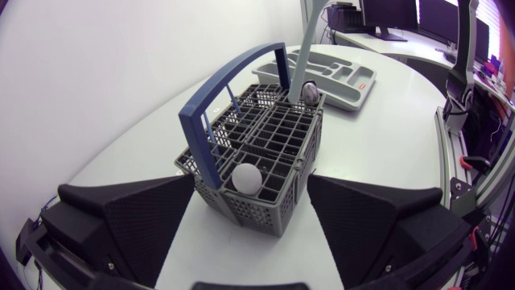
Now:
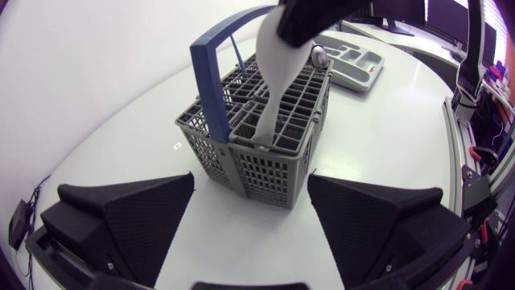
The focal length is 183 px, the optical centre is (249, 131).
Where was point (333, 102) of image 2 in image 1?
[326, 123]
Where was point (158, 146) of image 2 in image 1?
[159, 173]
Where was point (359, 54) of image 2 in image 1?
[351, 70]
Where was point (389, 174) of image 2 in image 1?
hidden
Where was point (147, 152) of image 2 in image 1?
hidden
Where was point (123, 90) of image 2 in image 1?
[122, 115]
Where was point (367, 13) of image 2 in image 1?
[359, 22]
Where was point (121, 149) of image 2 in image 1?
[123, 175]
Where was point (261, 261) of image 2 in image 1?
[256, 280]
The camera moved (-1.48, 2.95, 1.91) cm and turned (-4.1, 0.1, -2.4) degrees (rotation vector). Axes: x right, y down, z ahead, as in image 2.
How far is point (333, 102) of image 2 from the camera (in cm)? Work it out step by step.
Same point in image 1: (326, 123)
Lens distortion: too large to triangulate
Depth: about 37.3 cm
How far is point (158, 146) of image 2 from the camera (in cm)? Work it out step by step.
Same point in image 1: (159, 173)
Lens distortion: too large to triangulate
Depth: about 35.7 cm
